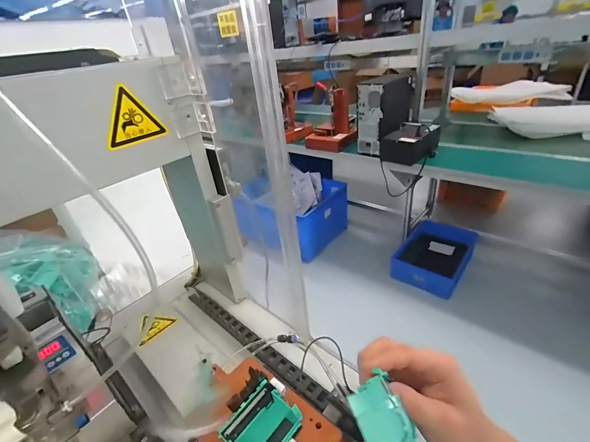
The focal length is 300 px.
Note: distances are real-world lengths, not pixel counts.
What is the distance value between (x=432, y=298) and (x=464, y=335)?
0.307m

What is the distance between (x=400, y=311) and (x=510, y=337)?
1.840 ft

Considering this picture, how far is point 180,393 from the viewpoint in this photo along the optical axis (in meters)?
0.427

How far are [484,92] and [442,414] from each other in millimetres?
2288

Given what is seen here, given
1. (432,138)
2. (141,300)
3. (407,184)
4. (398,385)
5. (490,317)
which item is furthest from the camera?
(407,184)

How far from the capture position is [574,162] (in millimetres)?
1194

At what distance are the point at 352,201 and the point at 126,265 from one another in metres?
1.747

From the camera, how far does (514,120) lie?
1.573m

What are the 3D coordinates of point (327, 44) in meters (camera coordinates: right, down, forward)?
(0.203, -1.105, 1.854)

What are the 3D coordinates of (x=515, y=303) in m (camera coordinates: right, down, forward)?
(1.176, 0.441, 1.577)

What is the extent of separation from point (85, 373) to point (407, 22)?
2043 millimetres

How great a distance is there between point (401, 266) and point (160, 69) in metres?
1.649

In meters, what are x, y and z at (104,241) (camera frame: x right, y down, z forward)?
(-0.674, 0.071, 1.043)

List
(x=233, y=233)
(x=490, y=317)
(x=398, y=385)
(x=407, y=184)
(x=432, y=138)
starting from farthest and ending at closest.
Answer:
1. (x=407, y=184)
2. (x=490, y=317)
3. (x=432, y=138)
4. (x=233, y=233)
5. (x=398, y=385)

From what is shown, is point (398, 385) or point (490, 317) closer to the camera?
point (398, 385)

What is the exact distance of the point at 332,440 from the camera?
11.70 inches

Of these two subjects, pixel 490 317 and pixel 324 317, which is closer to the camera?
pixel 490 317

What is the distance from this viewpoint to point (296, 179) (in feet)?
7.665

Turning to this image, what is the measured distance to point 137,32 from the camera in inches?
16.42

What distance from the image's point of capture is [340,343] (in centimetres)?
204.7

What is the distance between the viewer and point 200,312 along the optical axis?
0.587m

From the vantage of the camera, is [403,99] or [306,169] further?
[306,169]

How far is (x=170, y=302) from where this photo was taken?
61.5 centimetres
